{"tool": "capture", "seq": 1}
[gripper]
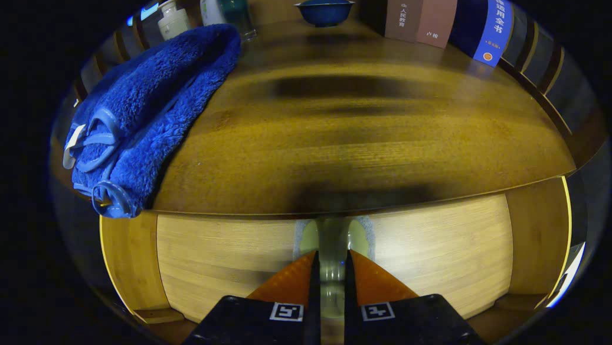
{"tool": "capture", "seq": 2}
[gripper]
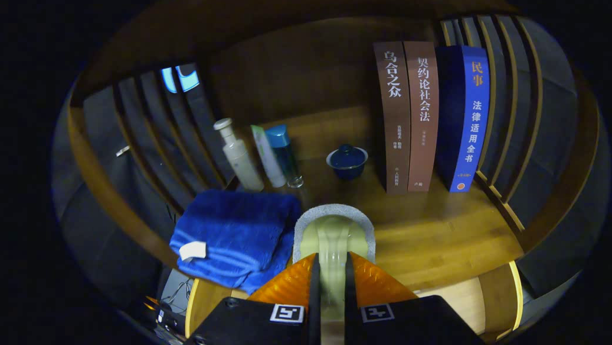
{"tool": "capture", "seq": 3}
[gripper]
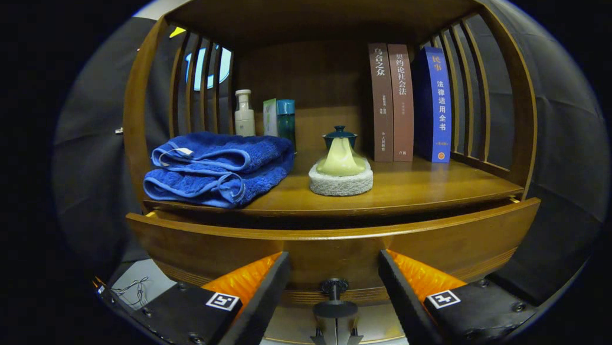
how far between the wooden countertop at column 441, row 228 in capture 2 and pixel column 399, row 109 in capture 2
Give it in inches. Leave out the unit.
7.7
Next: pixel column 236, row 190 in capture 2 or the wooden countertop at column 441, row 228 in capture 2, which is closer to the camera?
wooden countertop at column 441, row 228 in capture 2
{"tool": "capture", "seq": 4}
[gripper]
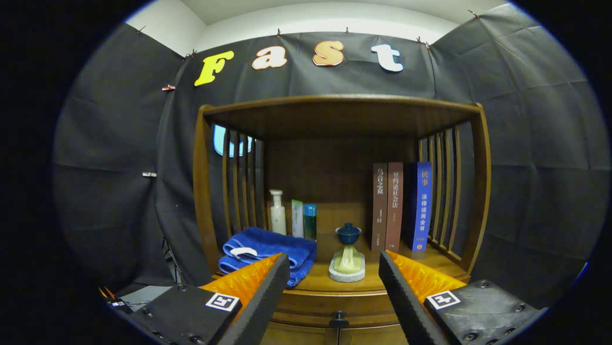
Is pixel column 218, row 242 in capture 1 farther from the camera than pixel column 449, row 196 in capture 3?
no
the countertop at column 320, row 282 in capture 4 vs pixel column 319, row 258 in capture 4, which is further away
pixel column 319, row 258 in capture 4
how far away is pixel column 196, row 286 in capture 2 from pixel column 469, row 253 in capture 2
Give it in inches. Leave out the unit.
16.4
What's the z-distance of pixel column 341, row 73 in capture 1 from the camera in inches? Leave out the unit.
4.3
